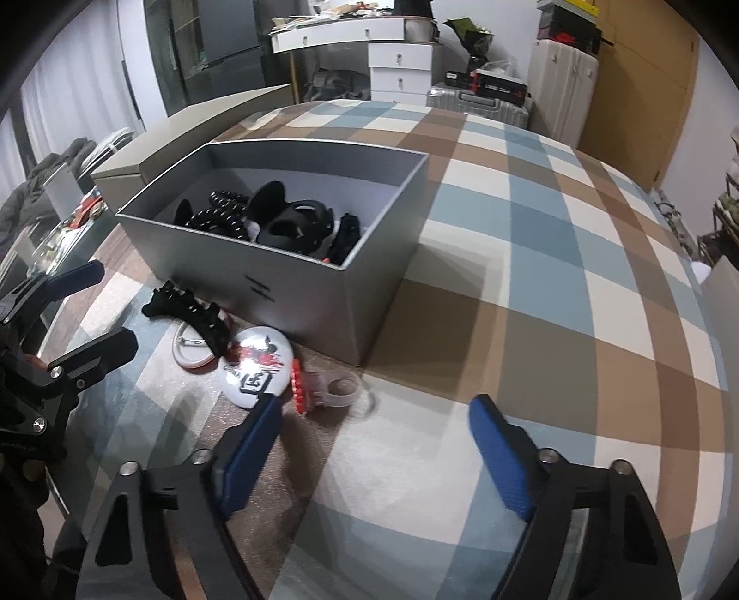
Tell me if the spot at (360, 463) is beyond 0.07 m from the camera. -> Yes
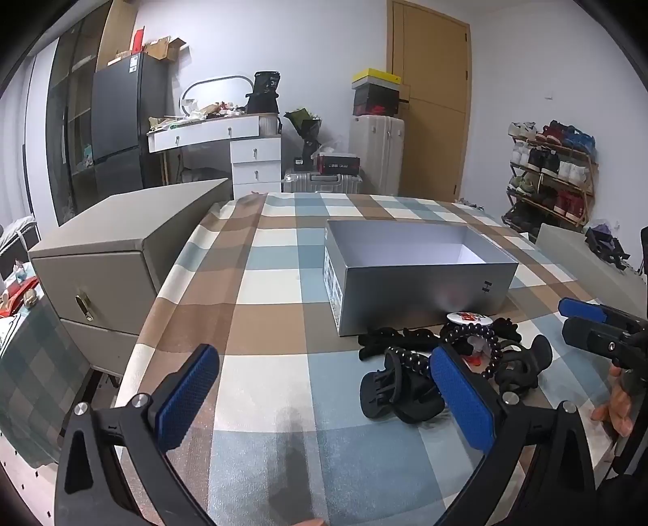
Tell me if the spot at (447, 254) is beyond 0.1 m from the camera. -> Yes
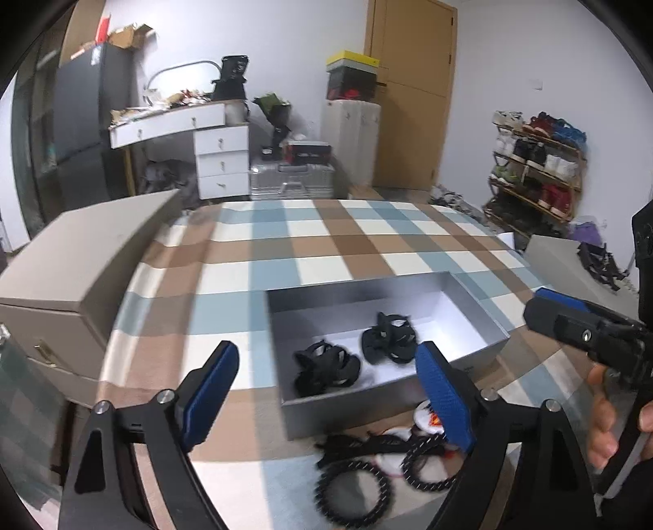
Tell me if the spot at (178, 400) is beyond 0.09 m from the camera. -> No
